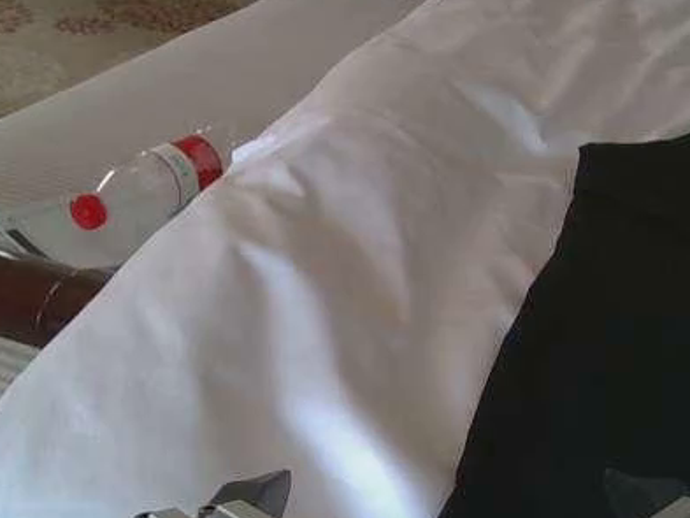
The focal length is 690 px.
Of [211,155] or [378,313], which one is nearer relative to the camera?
[378,313]

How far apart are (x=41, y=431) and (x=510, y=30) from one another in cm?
65.9

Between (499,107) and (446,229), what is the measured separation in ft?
0.670

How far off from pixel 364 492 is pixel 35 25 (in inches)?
104.49

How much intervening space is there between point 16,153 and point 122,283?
1.938 ft

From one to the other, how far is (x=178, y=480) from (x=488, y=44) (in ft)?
1.934

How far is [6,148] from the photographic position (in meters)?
0.835

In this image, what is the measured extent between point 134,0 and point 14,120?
7.273 ft

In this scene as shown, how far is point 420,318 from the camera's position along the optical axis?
1.154 ft

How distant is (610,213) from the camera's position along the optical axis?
17.81 inches

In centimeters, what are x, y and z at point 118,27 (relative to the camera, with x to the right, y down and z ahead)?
(-79.5, -81.5, 262.3)

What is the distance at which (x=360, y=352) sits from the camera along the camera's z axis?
12.27 inches

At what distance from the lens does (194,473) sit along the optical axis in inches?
9.70

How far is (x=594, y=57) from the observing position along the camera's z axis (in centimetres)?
76.9

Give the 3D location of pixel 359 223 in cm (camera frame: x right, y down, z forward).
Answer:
(0.8, -1.9, 38.7)

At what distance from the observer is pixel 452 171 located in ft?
1.558

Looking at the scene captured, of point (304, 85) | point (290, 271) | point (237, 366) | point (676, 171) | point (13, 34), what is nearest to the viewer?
point (237, 366)

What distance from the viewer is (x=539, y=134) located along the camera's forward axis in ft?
1.918

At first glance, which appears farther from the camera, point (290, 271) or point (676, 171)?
point (676, 171)

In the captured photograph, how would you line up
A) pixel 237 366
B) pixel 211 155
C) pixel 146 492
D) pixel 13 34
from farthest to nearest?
pixel 13 34
pixel 211 155
pixel 237 366
pixel 146 492

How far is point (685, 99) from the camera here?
0.725 metres

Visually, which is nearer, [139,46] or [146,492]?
[146,492]

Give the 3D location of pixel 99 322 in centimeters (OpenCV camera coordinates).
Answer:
(-10.1, 2.7, 29.6)
